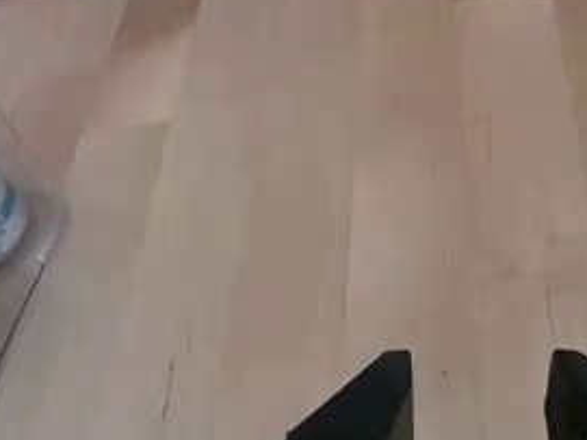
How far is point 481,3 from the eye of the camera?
1.107ft

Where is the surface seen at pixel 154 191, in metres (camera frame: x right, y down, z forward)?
(-0.060, -0.012, 0.325)

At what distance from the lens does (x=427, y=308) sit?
0.25 meters

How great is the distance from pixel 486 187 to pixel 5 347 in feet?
0.67

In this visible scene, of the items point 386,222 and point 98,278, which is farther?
point 98,278

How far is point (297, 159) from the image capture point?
1.020 ft

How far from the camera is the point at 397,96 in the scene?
0.32m

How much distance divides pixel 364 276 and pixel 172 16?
212mm

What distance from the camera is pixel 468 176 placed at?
27.8 cm

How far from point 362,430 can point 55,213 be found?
0.932 ft

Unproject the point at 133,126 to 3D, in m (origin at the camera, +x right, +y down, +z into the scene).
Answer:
(-0.075, -0.044, 0.356)

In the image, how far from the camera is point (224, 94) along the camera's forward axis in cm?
35.1

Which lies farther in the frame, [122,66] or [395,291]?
[122,66]

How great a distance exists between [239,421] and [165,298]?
0.07m

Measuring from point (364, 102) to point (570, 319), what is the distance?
0.14 metres

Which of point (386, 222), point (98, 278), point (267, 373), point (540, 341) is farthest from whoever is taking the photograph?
point (98, 278)

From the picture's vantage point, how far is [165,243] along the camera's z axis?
1.000 ft

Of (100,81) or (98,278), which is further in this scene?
(100,81)

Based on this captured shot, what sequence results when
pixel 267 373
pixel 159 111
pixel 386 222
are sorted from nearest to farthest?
pixel 267 373 → pixel 386 222 → pixel 159 111

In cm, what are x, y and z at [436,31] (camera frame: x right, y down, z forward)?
(6.9, -9.0, 33.4)

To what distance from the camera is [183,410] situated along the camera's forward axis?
0.25 m

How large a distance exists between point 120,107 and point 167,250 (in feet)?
0.33

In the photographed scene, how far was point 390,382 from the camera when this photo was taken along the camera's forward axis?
0.296 feet
